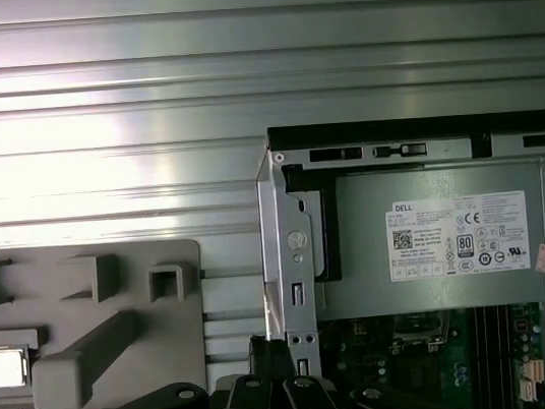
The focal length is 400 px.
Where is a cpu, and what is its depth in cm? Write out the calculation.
Location: (9, 367)
Opposite edges: (7, 348), (7, 388)
Size in pixels = 388 - 348 = 40 px
Physical size ≈ 3.5 cm
Distance = focal length * physical size / size in pixels = 400 * 3.5 / 40 = 35.0 cm
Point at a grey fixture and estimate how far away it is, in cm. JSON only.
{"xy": [122, 281], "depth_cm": 36.7}
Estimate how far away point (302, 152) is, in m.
0.204
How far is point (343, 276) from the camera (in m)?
0.215
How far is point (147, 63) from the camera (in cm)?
36.8
